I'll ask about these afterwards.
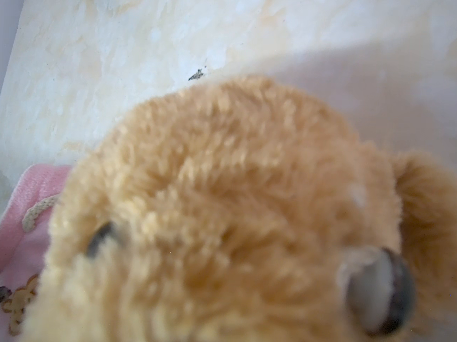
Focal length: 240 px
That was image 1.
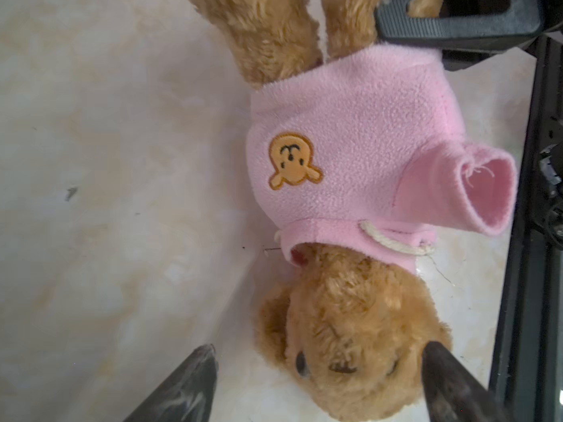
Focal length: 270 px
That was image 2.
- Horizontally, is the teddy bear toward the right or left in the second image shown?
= right
